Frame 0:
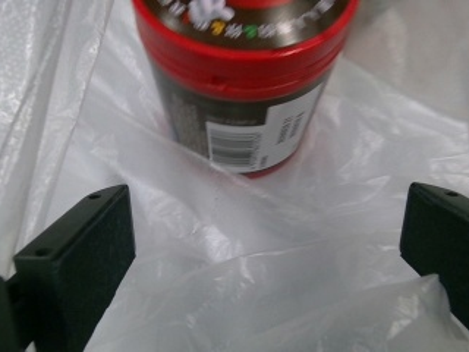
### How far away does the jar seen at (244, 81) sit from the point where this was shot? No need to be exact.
about 81 millimetres

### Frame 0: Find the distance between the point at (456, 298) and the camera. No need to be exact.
about 74 millimetres

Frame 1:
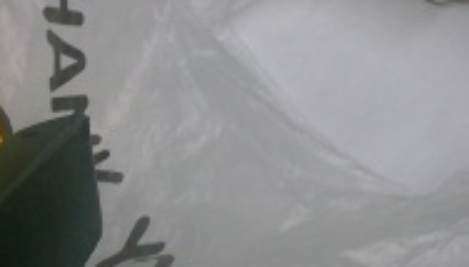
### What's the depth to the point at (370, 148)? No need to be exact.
about 272 millimetres

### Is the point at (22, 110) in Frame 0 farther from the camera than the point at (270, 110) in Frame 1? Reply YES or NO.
NO

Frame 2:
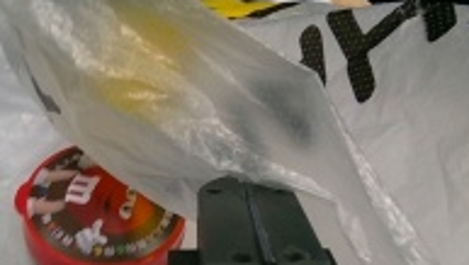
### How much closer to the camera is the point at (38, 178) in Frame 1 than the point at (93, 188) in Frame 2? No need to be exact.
120 millimetres

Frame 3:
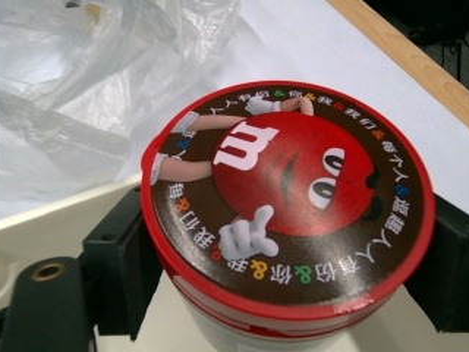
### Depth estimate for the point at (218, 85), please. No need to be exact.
about 280 millimetres

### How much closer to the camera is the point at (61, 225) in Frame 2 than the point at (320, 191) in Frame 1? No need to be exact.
64 millimetres

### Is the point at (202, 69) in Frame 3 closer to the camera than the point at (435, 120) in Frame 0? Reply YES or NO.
NO

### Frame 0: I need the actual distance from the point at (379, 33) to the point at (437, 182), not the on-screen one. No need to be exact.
about 90 millimetres

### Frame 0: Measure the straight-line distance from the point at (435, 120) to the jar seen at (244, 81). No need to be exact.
about 122 millimetres

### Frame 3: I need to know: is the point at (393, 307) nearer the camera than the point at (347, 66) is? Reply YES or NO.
YES

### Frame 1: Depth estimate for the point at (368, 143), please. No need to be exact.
about 275 millimetres

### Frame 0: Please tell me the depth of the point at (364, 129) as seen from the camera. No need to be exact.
about 150 millimetres

